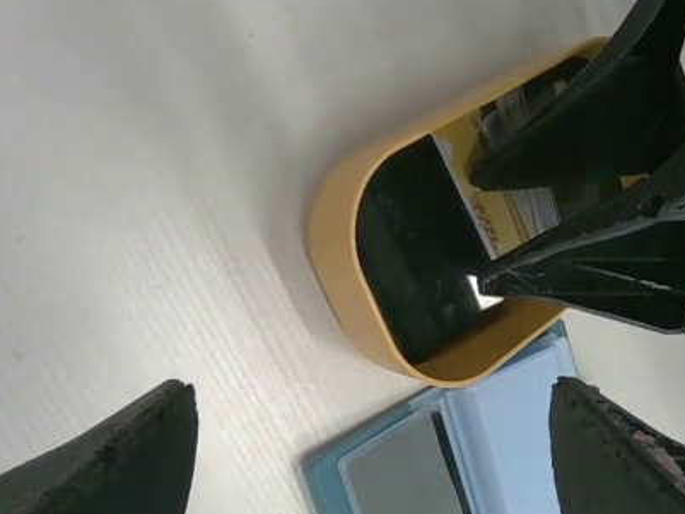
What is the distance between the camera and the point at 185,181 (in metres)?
0.280

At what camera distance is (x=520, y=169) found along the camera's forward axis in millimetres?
308

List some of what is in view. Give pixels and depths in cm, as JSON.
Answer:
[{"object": "tray", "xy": [335, 217], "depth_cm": 28.2}]

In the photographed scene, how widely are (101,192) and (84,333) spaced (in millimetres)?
50

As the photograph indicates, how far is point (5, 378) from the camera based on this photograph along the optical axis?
0.825 ft

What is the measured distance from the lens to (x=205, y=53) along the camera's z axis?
0.284 metres

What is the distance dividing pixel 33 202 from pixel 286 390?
119 mm

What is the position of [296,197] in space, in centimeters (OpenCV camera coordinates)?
(-1.8, -2.4, 30.3)

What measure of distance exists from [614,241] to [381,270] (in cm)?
9.5

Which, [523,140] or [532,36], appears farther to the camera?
[532,36]

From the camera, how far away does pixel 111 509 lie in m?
0.099

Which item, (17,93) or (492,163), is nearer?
(17,93)

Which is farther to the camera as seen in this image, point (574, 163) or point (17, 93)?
point (574, 163)

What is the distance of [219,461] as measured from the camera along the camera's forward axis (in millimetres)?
288

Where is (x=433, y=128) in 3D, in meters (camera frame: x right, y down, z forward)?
(0.037, -0.051, 0.297)

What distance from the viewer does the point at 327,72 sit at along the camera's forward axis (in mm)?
309

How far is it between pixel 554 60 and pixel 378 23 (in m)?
0.078

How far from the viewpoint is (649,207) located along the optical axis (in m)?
0.241
